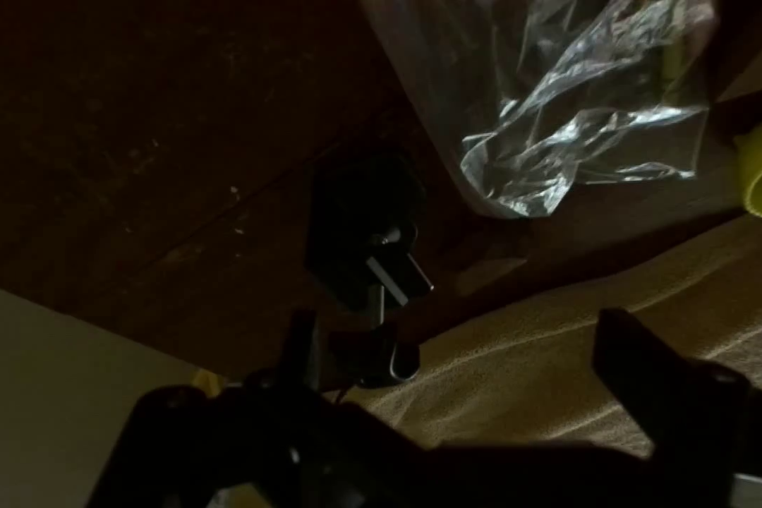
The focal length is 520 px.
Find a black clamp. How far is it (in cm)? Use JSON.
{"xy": [360, 212], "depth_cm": 27.6}
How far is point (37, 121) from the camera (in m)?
0.270
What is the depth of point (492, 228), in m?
0.328
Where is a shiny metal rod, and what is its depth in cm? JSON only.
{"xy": [377, 304], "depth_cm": 24.7}
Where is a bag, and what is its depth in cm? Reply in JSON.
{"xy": [564, 127], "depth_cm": 24.0}
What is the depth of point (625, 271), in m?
0.371
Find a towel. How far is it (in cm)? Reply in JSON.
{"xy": [492, 380], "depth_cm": 49.5}
